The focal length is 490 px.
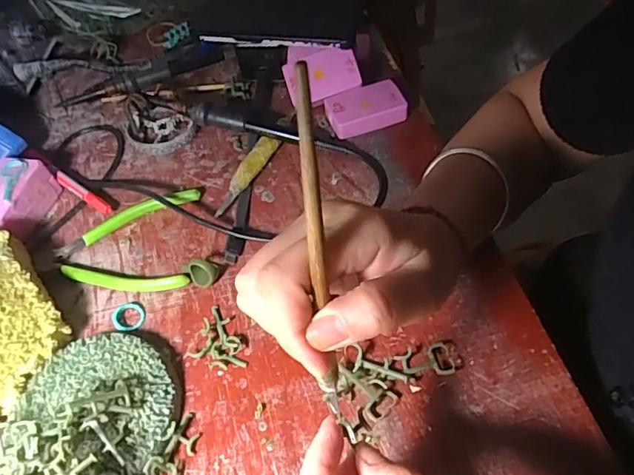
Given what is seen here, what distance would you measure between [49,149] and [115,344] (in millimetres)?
272

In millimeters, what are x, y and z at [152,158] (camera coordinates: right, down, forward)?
(-158, -76, 465)

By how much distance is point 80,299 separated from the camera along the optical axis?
0.379 meters

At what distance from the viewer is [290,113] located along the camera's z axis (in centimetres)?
47.9

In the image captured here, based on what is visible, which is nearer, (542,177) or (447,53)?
(542,177)

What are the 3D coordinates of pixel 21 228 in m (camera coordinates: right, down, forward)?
(-0.250, -0.007, 0.412)

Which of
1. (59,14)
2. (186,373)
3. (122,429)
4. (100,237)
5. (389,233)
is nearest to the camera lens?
(389,233)

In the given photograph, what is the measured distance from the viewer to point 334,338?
0.197m

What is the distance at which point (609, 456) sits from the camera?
27.1cm

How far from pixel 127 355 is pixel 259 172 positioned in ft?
0.626

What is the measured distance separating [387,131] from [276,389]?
0.852 feet

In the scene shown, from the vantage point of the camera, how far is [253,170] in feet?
1.407

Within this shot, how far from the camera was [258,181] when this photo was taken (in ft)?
1.419

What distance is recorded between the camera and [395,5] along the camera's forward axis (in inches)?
41.43

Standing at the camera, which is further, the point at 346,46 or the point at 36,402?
the point at 346,46

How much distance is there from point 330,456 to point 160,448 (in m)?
0.129

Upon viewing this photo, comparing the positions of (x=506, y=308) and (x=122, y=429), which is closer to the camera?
(x=122, y=429)

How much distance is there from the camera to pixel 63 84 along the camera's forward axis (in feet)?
1.854

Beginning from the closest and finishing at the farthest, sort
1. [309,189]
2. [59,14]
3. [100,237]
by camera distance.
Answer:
[309,189] < [100,237] < [59,14]

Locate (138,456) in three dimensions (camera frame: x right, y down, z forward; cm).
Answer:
(-10.5, 13.0, 28.7)

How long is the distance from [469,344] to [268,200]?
7.96 inches

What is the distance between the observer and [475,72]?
168.1cm

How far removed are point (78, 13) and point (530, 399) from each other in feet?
1.969
